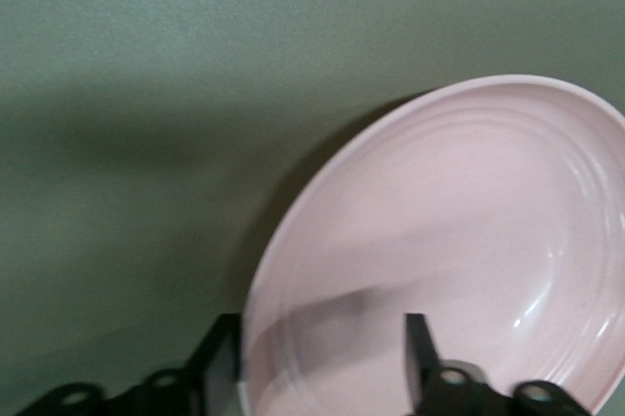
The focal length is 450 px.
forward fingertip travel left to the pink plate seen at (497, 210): 1.9 cm
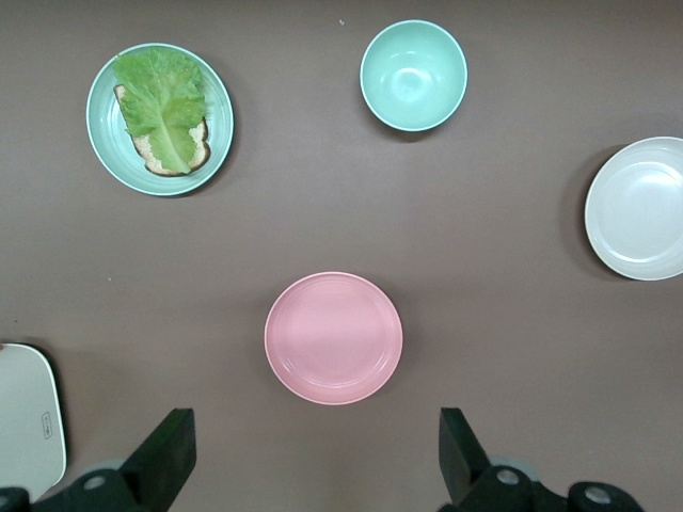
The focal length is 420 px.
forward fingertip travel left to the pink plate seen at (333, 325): 44.0 cm
